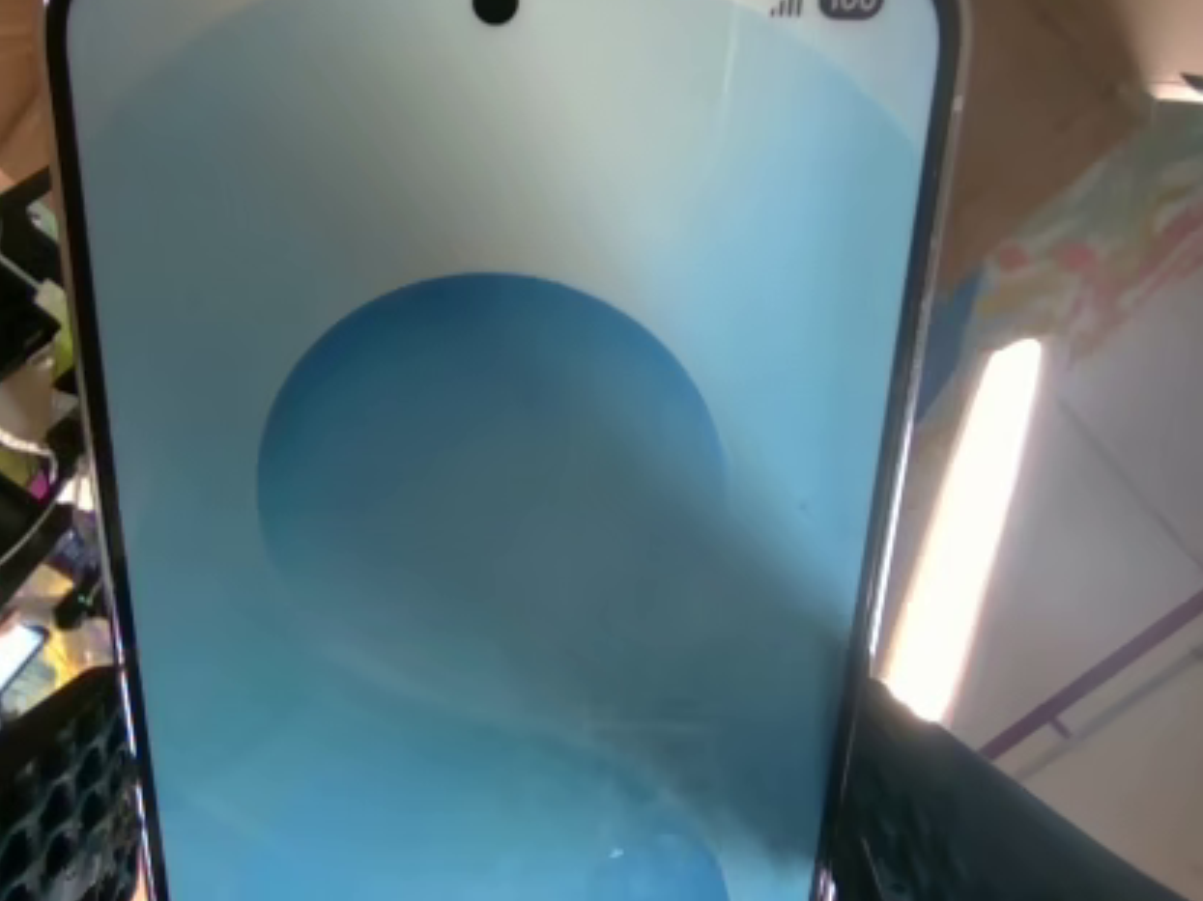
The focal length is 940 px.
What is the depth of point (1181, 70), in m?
0.859
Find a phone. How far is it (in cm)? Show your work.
Position in the image: (500, 178)
Edge pixels: (85, 414), (905, 414)
Span in the image = 905 - 85 = 820 px
True span: about 7.1 cm
Distance from the camera = focal length * true span / span in the image = 940 * 7.1 / 820 = 8.1 cm
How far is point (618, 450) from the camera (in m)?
0.082
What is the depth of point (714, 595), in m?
0.086
